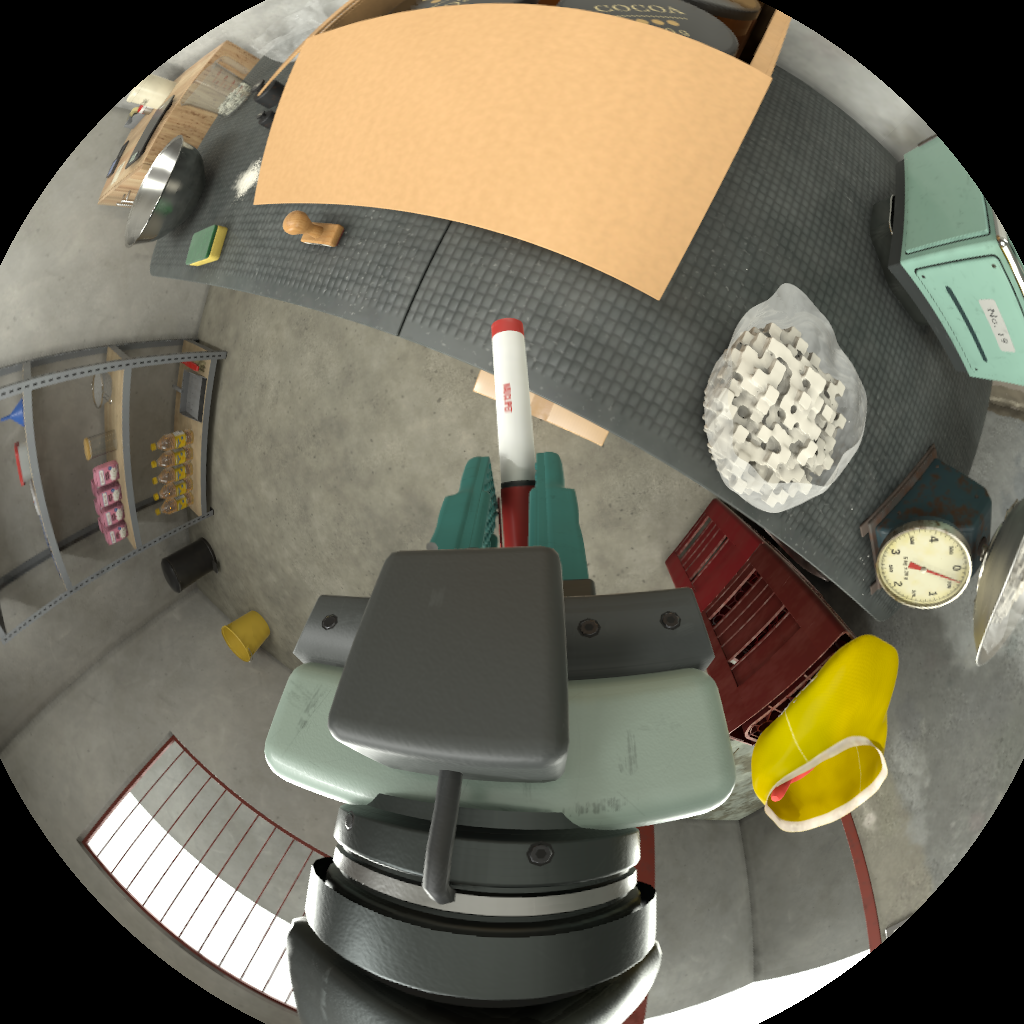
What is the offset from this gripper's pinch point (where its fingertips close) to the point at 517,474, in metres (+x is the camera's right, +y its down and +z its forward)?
(0.001, -0.002, -0.004)

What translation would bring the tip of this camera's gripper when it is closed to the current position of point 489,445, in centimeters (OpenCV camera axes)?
(-7.6, -20.5, 95.8)

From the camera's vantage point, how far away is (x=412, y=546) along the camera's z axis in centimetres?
131.1

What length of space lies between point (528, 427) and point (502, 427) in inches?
0.48

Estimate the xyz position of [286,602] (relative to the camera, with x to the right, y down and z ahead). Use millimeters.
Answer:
(-1303, 523, 1636)

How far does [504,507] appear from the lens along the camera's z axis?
0.514ft

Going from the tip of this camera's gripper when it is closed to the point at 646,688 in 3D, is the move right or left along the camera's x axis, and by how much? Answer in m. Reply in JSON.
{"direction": "right", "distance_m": 0.023}

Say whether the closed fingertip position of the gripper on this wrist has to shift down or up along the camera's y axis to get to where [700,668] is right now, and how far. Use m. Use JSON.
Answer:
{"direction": "down", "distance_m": 0.047}

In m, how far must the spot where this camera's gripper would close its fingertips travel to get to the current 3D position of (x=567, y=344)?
0.22

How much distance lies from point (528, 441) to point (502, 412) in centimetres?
1.9

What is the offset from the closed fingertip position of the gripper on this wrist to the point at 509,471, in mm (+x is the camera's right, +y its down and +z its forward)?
(-3, -4, -3)

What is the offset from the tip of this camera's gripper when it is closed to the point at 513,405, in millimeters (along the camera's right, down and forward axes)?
(-1, -35, -3)

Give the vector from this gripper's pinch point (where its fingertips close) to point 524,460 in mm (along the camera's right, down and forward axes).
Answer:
(4, -9, -3)

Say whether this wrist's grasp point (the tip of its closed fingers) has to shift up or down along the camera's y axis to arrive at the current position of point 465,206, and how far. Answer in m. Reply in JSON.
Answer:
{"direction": "up", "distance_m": 0.140}

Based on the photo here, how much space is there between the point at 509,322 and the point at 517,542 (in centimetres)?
11.1

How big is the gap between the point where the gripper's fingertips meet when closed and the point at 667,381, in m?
0.24

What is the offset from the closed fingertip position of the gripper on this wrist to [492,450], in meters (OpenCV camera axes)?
(-0.066, -0.189, 0.962)

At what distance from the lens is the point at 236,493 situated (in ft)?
4.74

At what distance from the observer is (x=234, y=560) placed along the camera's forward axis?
1.64m

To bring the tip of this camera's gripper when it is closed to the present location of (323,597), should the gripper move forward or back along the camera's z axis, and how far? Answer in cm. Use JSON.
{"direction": "back", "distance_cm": 7.8}
